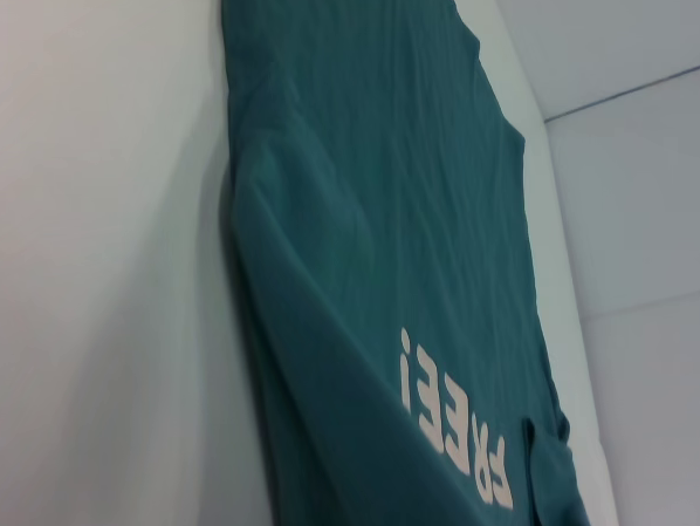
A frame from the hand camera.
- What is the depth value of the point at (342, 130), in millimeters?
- 362 mm
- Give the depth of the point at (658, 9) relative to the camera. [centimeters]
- 103.5 cm
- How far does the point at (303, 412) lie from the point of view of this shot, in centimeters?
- 23.2 cm
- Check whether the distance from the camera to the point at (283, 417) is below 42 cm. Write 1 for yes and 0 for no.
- 1
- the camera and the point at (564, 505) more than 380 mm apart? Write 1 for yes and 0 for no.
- 1
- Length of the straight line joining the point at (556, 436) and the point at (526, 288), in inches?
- 5.7 in
